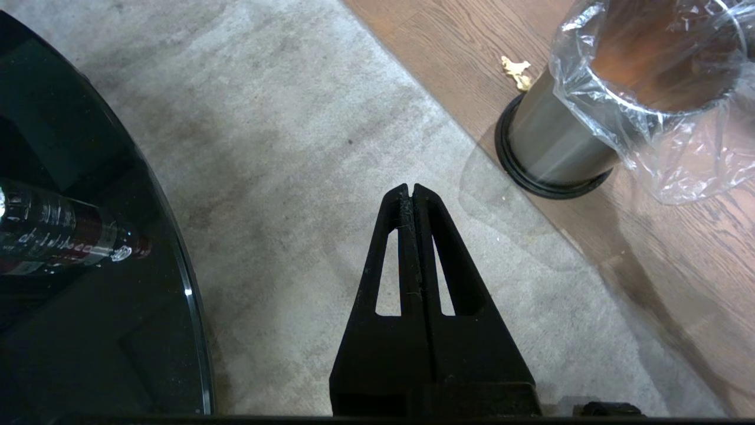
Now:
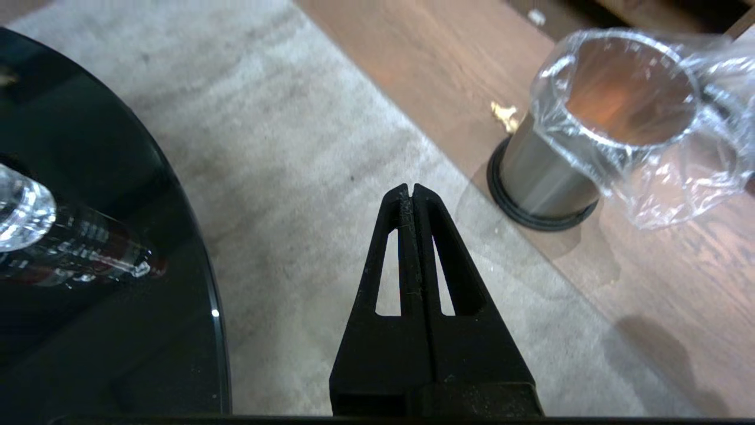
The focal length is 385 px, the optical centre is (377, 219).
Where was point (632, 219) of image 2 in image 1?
[657, 193]
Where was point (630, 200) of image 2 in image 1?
[656, 174]
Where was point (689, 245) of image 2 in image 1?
[707, 213]
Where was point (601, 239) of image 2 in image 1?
[615, 207]
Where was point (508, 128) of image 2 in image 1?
[520, 85]
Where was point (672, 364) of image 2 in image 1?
[679, 336]
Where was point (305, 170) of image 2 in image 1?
[300, 133]
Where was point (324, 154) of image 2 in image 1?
[320, 115]
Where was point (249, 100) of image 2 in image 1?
[236, 54]
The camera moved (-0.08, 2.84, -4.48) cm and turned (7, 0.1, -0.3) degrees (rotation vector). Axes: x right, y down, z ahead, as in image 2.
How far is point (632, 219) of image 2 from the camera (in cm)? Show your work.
Same point in image 1: (657, 193)
Lens distortion: small
Corrected for the turn = (657, 193) rotated by (-7, -0.1, 0.3) degrees = (656, 242)
Shift in x = 656 - 632 = 24 px
Pixels from centre = 656 - 377 = 279 px
Depth = (focal length · move right - pixels from centre · move ahead) / shift = (385 · (-0.08) - 279 · (-4.48)) / 24 = (-30.8 - (-1249.92)) / 24 = 1219.12 / 24 = 50.8 cm
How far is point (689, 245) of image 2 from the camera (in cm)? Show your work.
Same point in image 1: (707, 213)
Lens distortion: small
Corrected for the turn = (707, 213) rotated by (-7, -0.1, 0.3) degrees = (708, 262)
Shift in x = 708 - 689 = 19 px
Pixels from centre = 708 - 377 = 331 px
Depth = (focal length · move right - pixels from centre · move ahead) / shift = (385 · (-0.08) - 331 · (-4.48)) / 19 = (-30.8 - (-1482.88)) / 19 = 1452.08 / 19 = 76.4 cm
